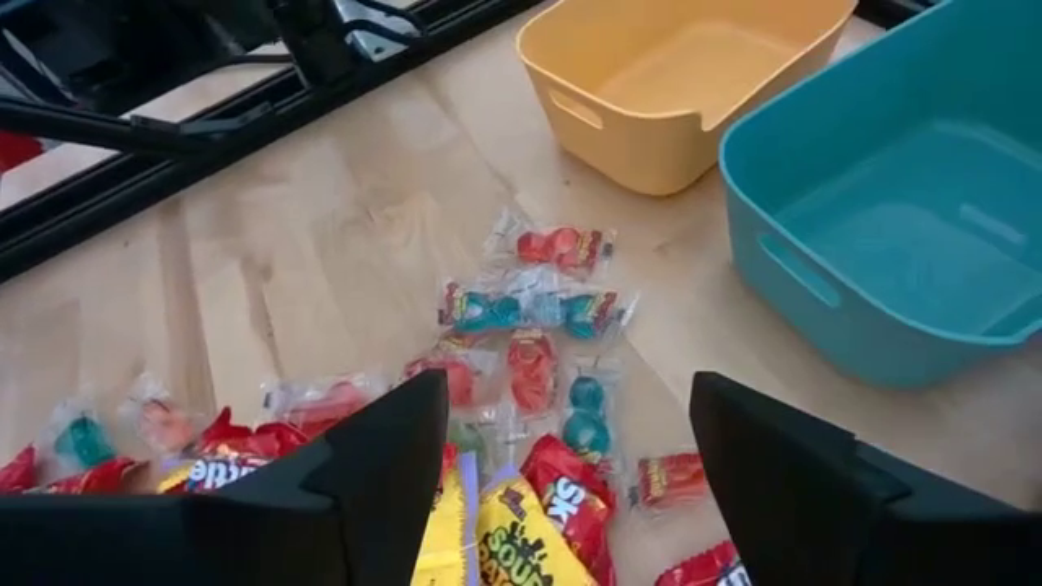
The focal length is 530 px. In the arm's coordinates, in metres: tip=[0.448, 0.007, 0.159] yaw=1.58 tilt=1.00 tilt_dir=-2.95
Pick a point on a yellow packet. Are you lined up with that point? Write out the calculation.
Yellow packet: pixel (526, 559)
Going straight down, the gripper lands at: (642, 537)
Offset right in the image ≈ -0.049 m
Offset up in the image ≈ -0.010 m
Image right, in the arm's axes = (cos(yaw), sin(yaw)) = (cos(1.58), sin(1.58)) = (-0.009, 1.000)
Image up, in the arm's axes = (-sin(yaw), cos(yaw)) = (-1.000, -0.009)
Move = offset right * image right + offset up * image up = -0.049 * (-0.009, 1.000) + (-0.010) * (-1.000, -0.009) = (0.010, -0.049) m
New position = tip + move = (0.448, 0.007) + (0.010, -0.049) = (0.458, -0.042) m
Distance to move = sqrt(0.010^2 + (-0.049)^2) = 0.050 m
Lined up (within 0.02 m)? 0.050 >= 0.02, so no
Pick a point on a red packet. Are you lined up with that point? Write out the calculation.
Red packet: pixel (713, 560)
Going straight down, the gripper lands at: (642, 537)
Offset right in the image ≈ 0.029 m
Offset up in the image ≈ -0.011 m
Image right, in the arm's axes = (cos(yaw), sin(yaw)) = (cos(1.58), sin(1.58)) = (-0.009, 1.000)
Image up, in the arm's axes = (-sin(yaw), cos(yaw)) = (-1.000, -0.009)
Move = offset right * image right + offset up * image up = 0.029 * (-0.009, 1.000) + (-0.011) * (-1.000, -0.009) = (0.011, 0.029) m
New position = tip + move = (0.448, 0.007) + (0.011, 0.029) = (0.459, 0.036) m
Distance to move = sqrt(0.011^2 + 0.029^2) = 0.031 m
Lined up (within 0.02 m)? 0.031 >= 0.02, so no
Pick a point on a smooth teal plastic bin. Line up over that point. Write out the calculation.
Smooth teal plastic bin: pixel (881, 165)
Going straight down, the gripper lands at: (642, 537)
Offset right in the image ≈ 0.172 m
Offset up in the image ≈ 0.203 m
Image right, in the arm's axes = (cos(yaw), sin(yaw)) = (cos(1.58), sin(1.58)) = (-0.009, 1.000)
Image up, in the arm's axes = (-sin(yaw), cos(yaw)) = (-1.000, -0.009)
Move = offset right * image right + offset up * image up = 0.172 * (-0.009, 1.000) + 0.203 * (-1.000, -0.009) = (-0.205, 0.170) m
New position = tip + move = (0.448, 0.007) + (-0.205, 0.170) = (0.243, 0.177) m
Distance to move = sqrt((-0.205)^2 + 0.170^2) = 0.266 m
Lined up before moving (within 0.02 m)? 0.266 >= 0.02, so no
